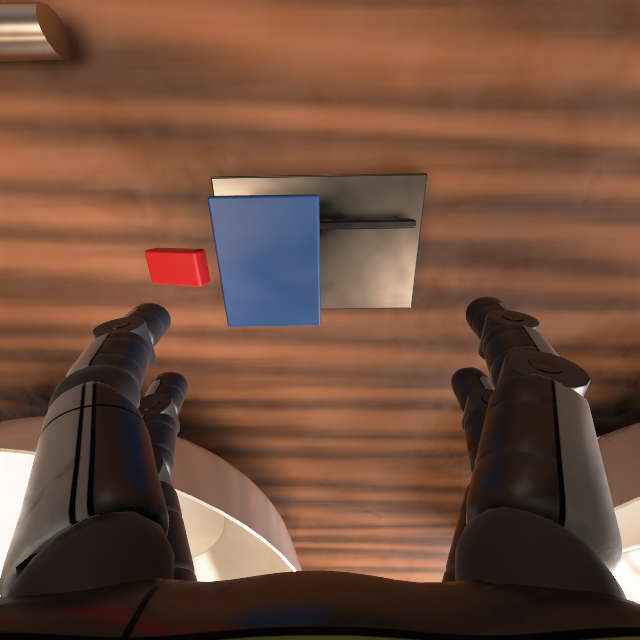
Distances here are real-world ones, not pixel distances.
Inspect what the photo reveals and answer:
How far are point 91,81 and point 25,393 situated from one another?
343 millimetres

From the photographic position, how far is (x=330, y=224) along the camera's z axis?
233mm

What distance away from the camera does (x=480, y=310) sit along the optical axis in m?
0.116

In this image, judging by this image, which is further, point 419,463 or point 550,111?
point 419,463

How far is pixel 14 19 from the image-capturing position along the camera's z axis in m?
0.182

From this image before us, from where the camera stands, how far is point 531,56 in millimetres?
212

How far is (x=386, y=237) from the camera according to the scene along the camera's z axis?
0.253 meters

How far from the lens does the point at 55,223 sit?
0.848 feet

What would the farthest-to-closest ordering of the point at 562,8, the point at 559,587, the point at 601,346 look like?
the point at 601,346, the point at 562,8, the point at 559,587

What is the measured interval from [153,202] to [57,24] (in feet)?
0.393

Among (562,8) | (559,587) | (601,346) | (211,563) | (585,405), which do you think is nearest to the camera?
(559,587)

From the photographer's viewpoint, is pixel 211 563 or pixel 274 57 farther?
pixel 211 563

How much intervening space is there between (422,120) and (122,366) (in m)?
0.267

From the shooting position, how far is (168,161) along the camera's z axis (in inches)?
9.40

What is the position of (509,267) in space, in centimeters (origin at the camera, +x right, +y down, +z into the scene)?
(18.5, -5.1, 27.6)

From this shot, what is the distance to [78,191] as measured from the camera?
0.813ft

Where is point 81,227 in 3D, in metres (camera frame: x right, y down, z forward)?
(-0.219, -0.085, 0.260)

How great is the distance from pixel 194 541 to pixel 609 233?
65.7 centimetres

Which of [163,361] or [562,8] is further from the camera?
[163,361]

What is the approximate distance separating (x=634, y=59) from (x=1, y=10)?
44.2cm

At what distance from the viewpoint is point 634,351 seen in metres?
0.314

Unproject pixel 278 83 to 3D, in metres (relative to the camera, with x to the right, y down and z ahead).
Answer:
(-0.032, -0.182, 0.218)

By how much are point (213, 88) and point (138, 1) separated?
0.067m
